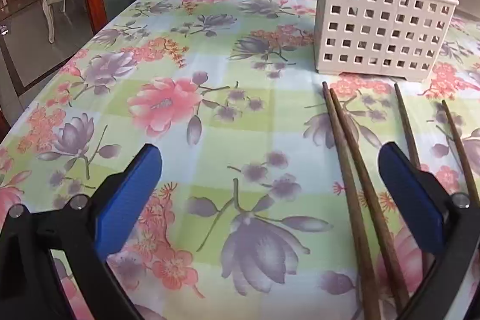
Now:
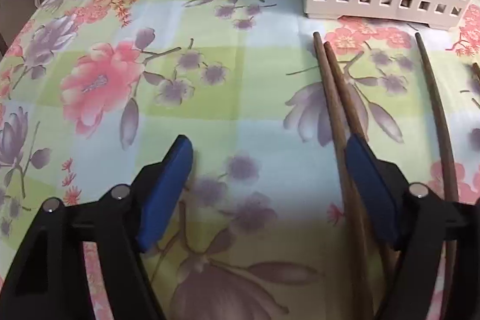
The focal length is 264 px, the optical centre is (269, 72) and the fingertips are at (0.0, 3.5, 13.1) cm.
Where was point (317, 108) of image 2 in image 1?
[325, 127]
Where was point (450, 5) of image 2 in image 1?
[420, 62]
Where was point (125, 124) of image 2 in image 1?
[191, 131]
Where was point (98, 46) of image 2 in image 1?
[160, 79]
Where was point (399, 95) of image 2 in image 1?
[381, 122]
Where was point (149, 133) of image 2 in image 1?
[210, 137]
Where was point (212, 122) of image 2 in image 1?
[255, 133]
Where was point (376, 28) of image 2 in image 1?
[366, 81]
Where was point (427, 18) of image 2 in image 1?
[403, 72]
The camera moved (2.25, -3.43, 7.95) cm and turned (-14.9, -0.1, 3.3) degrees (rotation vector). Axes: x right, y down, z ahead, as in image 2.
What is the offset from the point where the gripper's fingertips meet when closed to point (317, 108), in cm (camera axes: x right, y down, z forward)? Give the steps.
In image 1: (325, 127)
Lens distortion: small
Without the rotation = (325, 127) rotated by (14.9, 0.1, -3.3) degrees = (326, 54)
Disparity in y = 54 - 108 = -54 px
Pixels from centre = 54 - 72 = -18 px
Depth = (focal length * move down - pixels from centre * move ahead) / disparity = (264 * (-3.43) - (-18) * 7.95) / (-54) = (-905.52 - (-143.1)) / (-54) = -762.42 / (-54) = 14.1 cm
Right of the camera = (x - centre x) * depth / focal length = (317 - 269) * 14.1 / 264 = 2.6 cm
Down from the camera = (y - centre y) * depth / focal length = (108 - 72) * 14.1 / 264 = 1.9 cm
Offset = (right, down, depth) - fingertips = (2.6, 1.9, 14.1) - (0.0, 3.5, 13.1) = (2.6, -1.6, 1.0) cm
Between the fingers? maybe
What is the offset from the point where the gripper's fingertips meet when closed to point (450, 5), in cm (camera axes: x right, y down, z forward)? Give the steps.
In image 1: (420, 62)
Lens distortion: too large to triangulate
Depth ~ 17.2 cm
Right of the camera ~ 14.7 cm
Down from the camera ~ -5.4 cm
Offset = (right, down, depth) - fingertips = (14.7, -5.4, 17.2) - (0.0, 3.5, 13.1) = (14.7, -8.9, 4.1) cm
Between the fingers? no
